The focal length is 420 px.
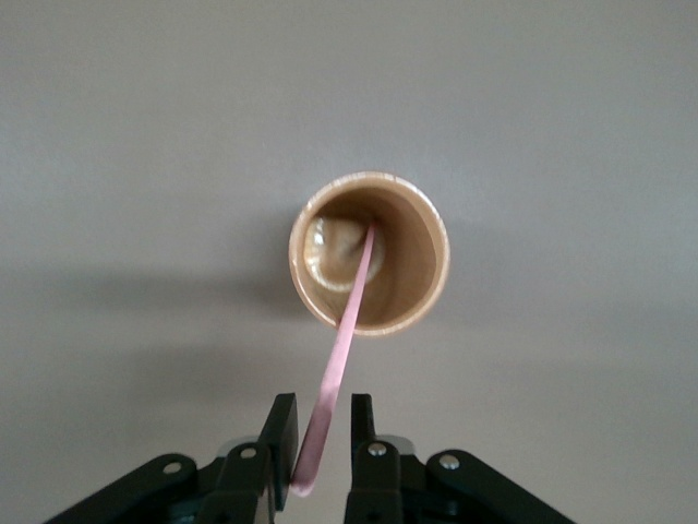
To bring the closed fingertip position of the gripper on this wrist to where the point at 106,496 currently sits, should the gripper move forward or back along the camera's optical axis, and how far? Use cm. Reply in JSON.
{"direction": "back", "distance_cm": 6.6}

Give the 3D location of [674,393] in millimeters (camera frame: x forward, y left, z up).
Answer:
(373, -288, -116)

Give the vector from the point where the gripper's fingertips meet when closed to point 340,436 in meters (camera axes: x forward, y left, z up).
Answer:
(0.177, -0.002, -0.080)

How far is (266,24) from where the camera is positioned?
31.2 cm

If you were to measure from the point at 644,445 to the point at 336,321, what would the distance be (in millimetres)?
337

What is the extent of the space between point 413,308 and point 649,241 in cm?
27.1

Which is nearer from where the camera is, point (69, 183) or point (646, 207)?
point (69, 183)

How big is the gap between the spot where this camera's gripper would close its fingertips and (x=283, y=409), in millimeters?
25

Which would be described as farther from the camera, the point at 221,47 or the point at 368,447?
the point at 221,47

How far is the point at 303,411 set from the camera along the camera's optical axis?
0.336m

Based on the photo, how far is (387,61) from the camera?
324 millimetres

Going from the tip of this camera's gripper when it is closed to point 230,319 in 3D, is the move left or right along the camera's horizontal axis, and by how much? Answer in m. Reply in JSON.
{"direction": "left", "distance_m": 0.082}

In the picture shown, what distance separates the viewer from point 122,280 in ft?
1.026

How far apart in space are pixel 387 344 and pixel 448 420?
0.278 ft

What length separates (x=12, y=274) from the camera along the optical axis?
0.996ft

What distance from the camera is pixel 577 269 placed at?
354 mm

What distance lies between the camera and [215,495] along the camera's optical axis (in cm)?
9.2

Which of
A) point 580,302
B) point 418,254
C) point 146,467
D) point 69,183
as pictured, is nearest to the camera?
point 146,467

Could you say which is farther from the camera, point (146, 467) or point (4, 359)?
point (4, 359)

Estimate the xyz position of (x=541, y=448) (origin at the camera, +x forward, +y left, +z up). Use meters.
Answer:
(0.362, -0.164, -0.159)

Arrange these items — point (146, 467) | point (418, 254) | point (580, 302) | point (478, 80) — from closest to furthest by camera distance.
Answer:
1. point (146, 467)
2. point (418, 254)
3. point (478, 80)
4. point (580, 302)

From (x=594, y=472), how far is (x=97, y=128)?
1.620ft

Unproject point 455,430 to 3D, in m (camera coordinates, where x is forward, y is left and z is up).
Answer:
(0.351, -0.087, -0.140)

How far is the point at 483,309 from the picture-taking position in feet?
1.137

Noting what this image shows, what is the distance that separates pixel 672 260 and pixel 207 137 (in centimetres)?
40.0

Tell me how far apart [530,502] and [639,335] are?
34.4 cm

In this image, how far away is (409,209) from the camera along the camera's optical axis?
221mm
